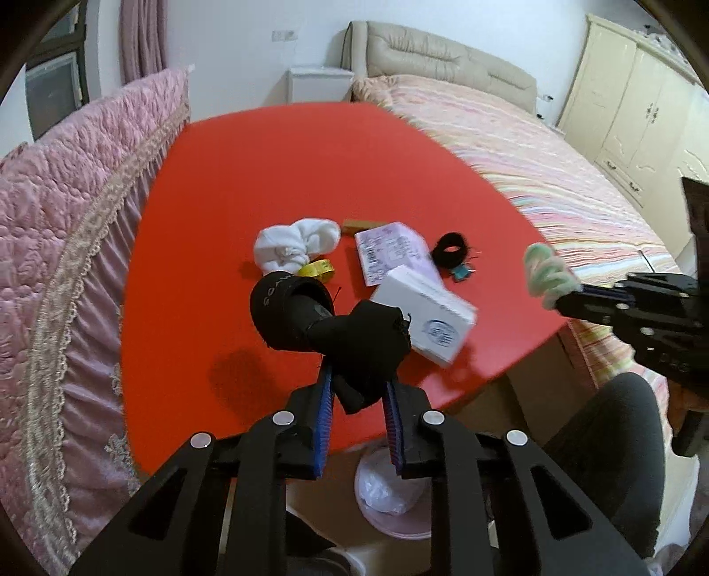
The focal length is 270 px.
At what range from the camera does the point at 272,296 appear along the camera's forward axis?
0.122 m

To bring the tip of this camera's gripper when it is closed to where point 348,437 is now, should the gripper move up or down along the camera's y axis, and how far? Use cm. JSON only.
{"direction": "down", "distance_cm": 5.2}

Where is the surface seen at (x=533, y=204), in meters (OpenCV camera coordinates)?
(0.402, -0.218, 0.500)

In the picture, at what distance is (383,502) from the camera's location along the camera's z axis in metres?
0.464

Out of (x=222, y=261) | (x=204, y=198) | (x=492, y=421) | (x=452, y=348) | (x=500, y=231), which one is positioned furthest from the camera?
(x=492, y=421)

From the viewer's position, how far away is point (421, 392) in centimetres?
9.3

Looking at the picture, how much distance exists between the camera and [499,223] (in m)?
0.325

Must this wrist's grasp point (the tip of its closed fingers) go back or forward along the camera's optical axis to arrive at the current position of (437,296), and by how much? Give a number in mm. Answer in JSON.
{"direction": "forward", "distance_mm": 41}

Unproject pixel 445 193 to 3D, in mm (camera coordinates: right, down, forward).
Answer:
(123, -150, 348)

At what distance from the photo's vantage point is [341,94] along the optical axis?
47.76 inches

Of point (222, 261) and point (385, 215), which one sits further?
point (385, 215)

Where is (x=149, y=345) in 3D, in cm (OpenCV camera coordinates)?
(-16.6, 3.6, 17.0)

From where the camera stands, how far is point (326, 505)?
0.467 m

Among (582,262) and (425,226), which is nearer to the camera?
(425,226)

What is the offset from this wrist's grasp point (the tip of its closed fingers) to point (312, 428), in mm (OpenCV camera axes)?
(-13, 4, -56)

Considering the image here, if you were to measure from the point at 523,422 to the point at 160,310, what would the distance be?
815 mm

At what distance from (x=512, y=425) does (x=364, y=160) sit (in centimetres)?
72.0

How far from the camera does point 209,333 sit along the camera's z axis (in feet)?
0.613

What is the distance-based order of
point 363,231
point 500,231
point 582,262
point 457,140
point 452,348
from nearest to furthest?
point 452,348 → point 363,231 → point 500,231 → point 582,262 → point 457,140

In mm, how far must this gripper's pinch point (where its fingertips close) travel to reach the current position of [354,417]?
55

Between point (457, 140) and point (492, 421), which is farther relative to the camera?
point (457, 140)

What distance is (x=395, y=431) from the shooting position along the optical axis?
7.6cm

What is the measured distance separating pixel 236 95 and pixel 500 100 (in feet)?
5.769

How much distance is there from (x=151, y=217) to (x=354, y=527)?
0.673 m

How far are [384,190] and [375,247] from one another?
0.440ft

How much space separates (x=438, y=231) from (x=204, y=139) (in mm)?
473

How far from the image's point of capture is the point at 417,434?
0.241 ft
